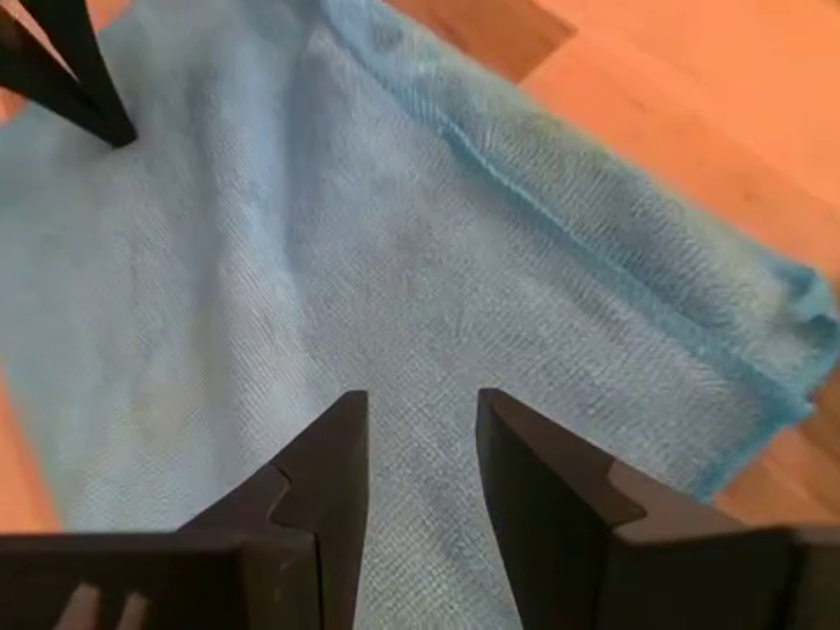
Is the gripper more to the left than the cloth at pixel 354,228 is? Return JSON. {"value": false}
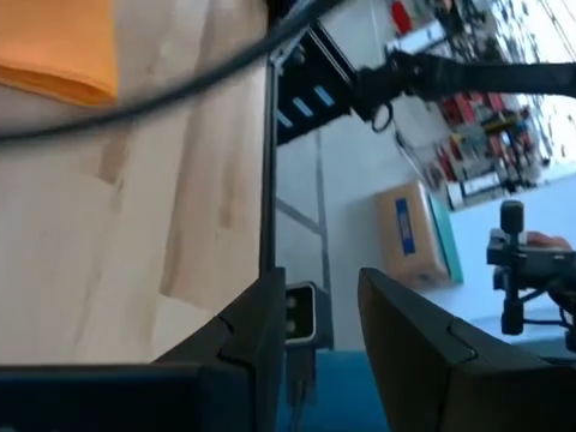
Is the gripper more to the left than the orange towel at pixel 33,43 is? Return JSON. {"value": false}
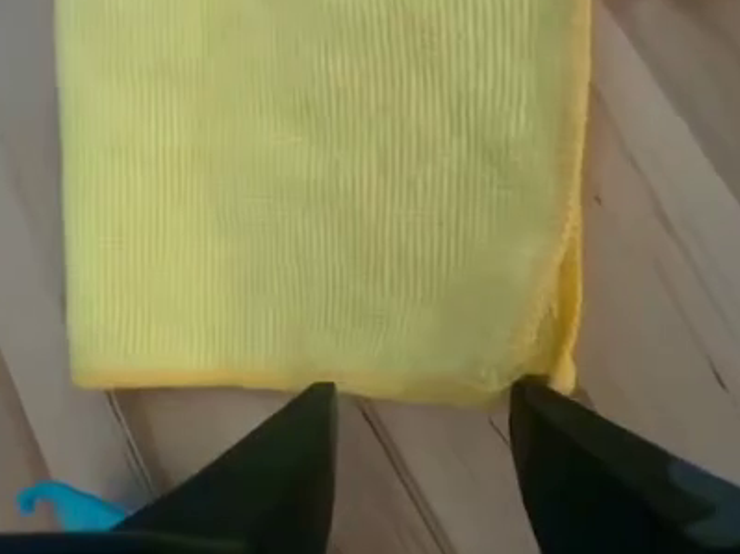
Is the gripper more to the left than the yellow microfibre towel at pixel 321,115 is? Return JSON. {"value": false}
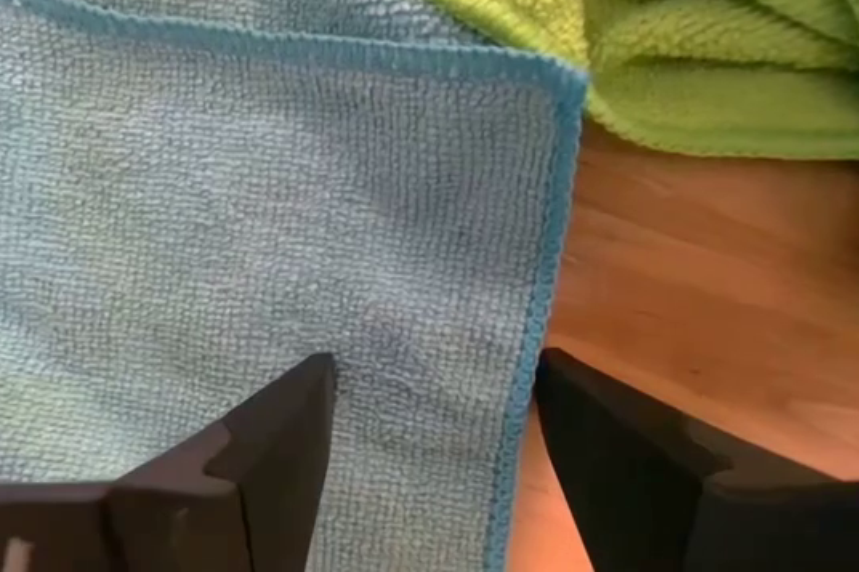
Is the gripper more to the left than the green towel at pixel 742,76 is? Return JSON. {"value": true}
